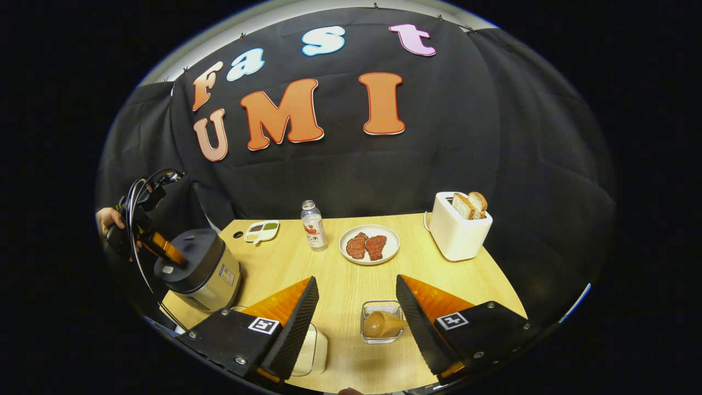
The surface at (296, 169) vs the surface at (385, 276), which is nearer the lens? Reply in plain English.
Answer: Of the surface at (296, 169) and the surface at (385, 276), the camera is closer to the surface at (385, 276).
Looking at this photo, would you say the surface at (337, 198) is nearer to the camera than the surface at (327, 283)? Return a boolean.
Answer: false
Of the surface at (228, 182) and the surface at (298, 273), is the latter farther from the camera? Return a boolean.
Answer: false
